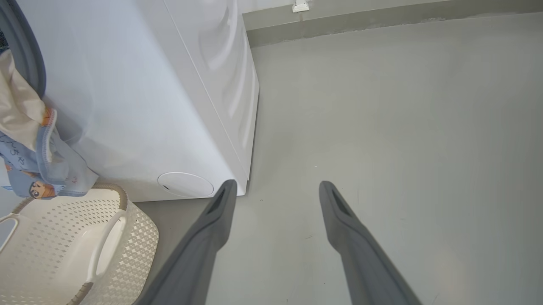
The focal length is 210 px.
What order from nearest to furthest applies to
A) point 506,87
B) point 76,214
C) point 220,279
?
point 220,279 < point 76,214 < point 506,87

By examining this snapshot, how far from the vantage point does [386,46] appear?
2.281ft

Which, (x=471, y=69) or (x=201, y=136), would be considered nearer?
(x=201, y=136)

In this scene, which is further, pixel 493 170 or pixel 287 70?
pixel 287 70

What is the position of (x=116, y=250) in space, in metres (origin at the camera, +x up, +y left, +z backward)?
(-0.150, 0.238, -0.309)

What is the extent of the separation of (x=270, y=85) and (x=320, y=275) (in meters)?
0.548

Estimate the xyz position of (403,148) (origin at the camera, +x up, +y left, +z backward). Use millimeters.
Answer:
(10, -283, -451)

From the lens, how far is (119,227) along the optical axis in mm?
338

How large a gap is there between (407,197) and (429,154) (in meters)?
0.118

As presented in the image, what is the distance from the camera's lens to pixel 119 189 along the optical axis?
353 mm

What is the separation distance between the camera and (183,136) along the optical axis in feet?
0.955

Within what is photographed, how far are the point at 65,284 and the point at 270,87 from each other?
70.2 centimetres

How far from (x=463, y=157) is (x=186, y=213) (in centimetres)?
58.6

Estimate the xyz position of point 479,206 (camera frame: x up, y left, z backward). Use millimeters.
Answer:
(-93, -356, -349)

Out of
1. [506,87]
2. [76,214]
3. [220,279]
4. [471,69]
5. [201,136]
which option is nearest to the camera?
[201,136]

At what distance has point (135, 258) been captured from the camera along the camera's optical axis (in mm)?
351

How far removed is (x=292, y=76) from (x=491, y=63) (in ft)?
1.852

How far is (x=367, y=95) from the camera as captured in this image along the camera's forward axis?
1.868ft

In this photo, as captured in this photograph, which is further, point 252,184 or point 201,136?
point 252,184

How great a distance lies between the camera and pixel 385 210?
0.379 meters

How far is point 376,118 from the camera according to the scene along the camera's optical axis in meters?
0.515

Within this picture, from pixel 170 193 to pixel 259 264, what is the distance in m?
0.228

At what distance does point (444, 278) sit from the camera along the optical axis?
0.981 ft
